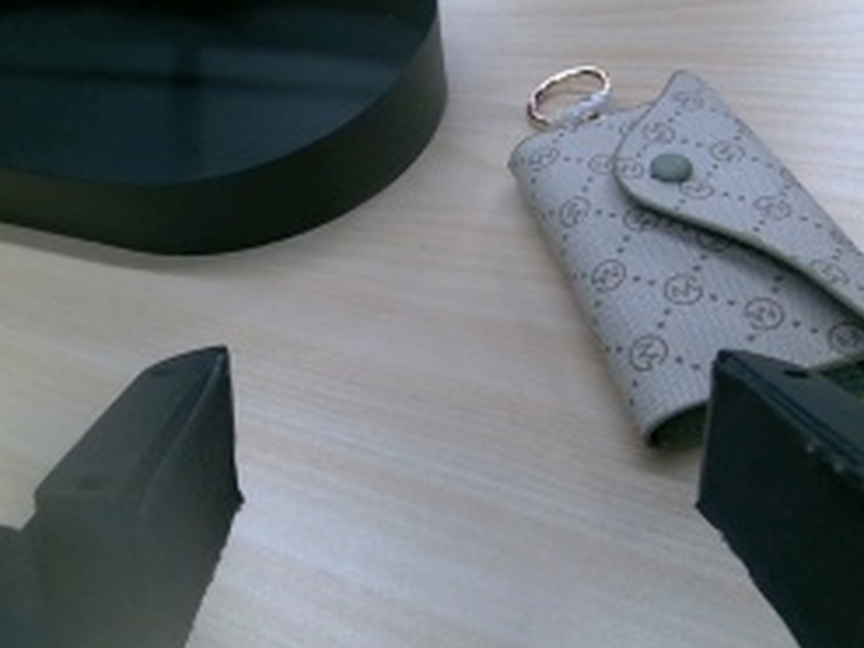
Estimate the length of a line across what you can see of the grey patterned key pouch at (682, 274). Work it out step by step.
Actual size: about 6.1 cm
Edges: (590, 321), (818, 206)
Apparent size = sqrt((818 - 590)^2 + (321 - 206)^2) = 255 px
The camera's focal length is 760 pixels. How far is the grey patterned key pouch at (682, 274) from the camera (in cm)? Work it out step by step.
Depth = focal length * actual size / apparent size = 760 * 6.1 / 255 = 18.2 cm
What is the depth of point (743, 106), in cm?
24.7
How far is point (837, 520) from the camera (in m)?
0.071
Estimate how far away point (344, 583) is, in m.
0.168
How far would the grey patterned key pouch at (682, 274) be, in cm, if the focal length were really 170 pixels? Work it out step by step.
Depth = focal length * actual size / apparent size = 170 * 6.1 / 255 = 4.1 cm
